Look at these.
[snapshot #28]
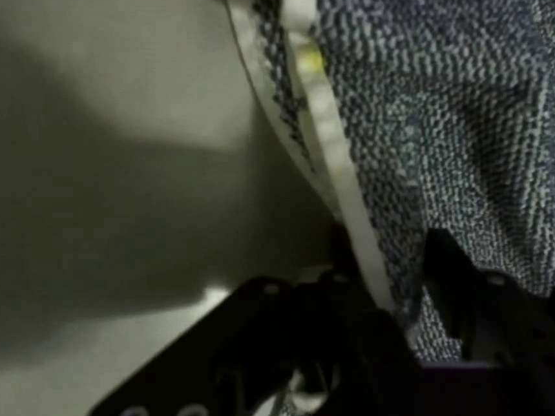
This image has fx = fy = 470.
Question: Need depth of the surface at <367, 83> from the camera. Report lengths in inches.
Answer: The picture puts the surface at <367, 83> at a depth of 5.1in.

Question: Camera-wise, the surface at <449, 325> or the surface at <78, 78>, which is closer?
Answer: Between the surface at <449, 325> and the surface at <78, 78>, the one more in the foreground is the surface at <78, 78>.

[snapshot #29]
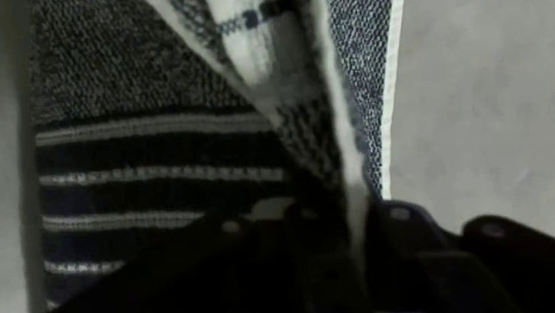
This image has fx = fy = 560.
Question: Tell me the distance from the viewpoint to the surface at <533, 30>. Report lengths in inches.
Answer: The z-distance from the camera to the surface at <533, 30> is 16.7in.

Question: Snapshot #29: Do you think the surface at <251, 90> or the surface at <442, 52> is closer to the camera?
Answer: Between the surface at <251, 90> and the surface at <442, 52>, the one closer to the camera is the surface at <251, 90>.

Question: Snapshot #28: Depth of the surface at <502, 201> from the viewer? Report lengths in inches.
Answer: The distance from the camera to the surface at <502, 201> is 6.5in.

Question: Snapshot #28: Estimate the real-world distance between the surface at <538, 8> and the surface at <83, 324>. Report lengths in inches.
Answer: The surface at <538, 8> and the surface at <83, 324> sit about 7.5in from each other.

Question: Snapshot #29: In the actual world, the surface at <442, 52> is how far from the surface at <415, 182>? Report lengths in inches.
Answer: The straight-line distance between the surface at <442, 52> and the surface at <415, 182> is 3.5in.

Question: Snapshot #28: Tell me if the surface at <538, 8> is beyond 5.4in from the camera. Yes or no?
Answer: yes

